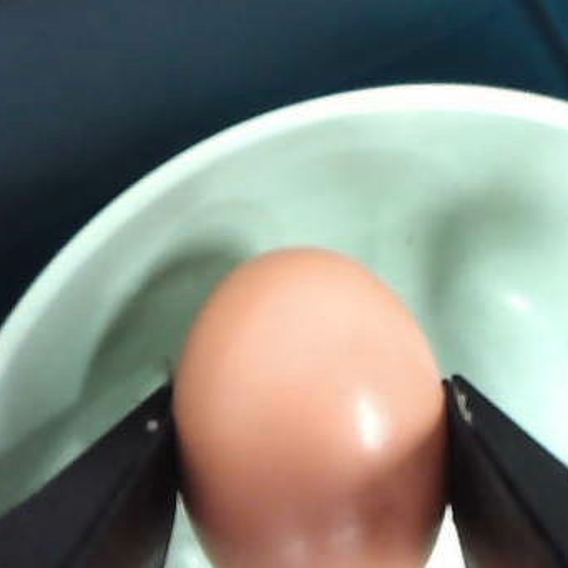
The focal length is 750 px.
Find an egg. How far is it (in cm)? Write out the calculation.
Position in the image: (311, 406)
Edge pixels: (178, 440), (445, 428)
Apparent span = sqrt((445 - 178)^2 + (440 - 428)^2) = 267 px
True span: about 3.8 cm
Depth = focal length * true span / apparent span = 750 * 3.8 / 267 = 10.7 cm
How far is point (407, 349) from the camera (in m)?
0.11
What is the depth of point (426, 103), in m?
0.10
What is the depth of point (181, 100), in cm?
15.9
